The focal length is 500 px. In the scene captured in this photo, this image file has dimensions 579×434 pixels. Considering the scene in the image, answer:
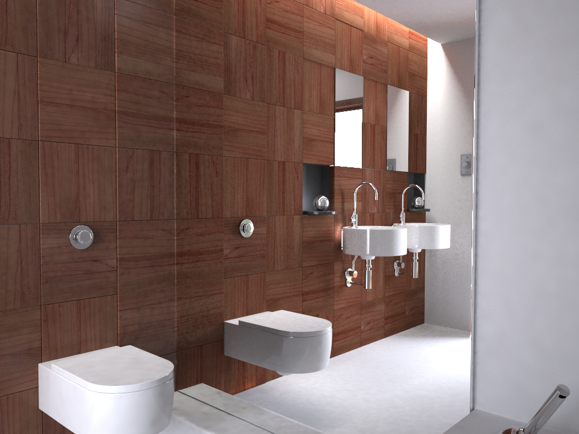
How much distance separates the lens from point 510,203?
1.36 metres

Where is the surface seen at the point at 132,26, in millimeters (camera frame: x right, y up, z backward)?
(-685, 830, -2189)

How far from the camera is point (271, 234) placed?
1.95 meters

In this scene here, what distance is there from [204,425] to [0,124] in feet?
4.59

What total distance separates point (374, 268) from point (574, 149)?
666mm

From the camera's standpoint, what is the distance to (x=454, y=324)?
1450 mm

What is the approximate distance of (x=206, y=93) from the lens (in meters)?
2.20

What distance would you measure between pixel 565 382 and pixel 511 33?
924mm

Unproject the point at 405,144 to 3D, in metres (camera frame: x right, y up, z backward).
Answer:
(0.36, 0.22, -1.54)

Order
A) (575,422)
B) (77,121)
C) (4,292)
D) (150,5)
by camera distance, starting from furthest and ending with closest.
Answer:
(150,5)
(77,121)
(4,292)
(575,422)

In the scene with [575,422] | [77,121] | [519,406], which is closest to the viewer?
[575,422]

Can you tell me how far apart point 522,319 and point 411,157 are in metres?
0.55

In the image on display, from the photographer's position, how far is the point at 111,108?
213 centimetres

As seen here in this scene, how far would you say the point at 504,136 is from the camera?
53.7 inches

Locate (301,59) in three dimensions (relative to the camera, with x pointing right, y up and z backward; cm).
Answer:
(4, 57, -182)

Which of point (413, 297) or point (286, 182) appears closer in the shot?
point (413, 297)

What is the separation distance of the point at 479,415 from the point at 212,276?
47.8 inches

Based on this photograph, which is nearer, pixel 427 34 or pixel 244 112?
pixel 427 34

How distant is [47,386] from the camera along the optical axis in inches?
74.1

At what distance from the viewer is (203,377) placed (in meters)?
2.26

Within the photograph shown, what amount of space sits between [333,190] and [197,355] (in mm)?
1076

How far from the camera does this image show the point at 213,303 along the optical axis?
7.21 ft

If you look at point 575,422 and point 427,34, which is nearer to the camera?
point 575,422
